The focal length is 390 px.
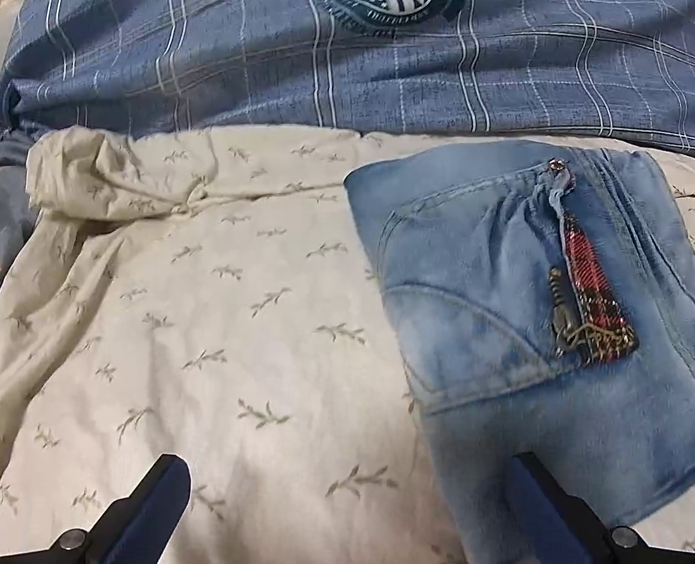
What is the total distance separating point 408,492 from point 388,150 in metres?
0.307

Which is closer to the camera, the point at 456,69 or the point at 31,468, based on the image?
the point at 31,468

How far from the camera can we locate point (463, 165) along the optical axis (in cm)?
19.8

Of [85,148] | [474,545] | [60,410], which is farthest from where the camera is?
[85,148]

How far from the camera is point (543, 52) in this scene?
342mm

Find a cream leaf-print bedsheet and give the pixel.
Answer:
(234, 395)

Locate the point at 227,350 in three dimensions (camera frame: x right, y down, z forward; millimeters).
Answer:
(-63, 34, 192)

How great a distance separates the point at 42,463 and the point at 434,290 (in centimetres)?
22.1

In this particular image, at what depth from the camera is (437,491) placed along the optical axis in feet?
0.407

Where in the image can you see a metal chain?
[564, 325]

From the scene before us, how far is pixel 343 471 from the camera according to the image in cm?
13.5

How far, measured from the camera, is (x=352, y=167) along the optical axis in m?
0.334

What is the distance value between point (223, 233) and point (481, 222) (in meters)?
0.203

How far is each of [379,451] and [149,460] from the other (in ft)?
0.338

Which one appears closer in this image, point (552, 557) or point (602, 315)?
point (552, 557)

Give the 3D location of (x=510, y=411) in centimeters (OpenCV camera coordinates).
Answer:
(5.3, 4.0, 11.1)

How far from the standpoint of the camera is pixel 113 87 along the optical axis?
0.309 meters

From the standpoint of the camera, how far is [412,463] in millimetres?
134

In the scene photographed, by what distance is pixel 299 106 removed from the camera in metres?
0.370
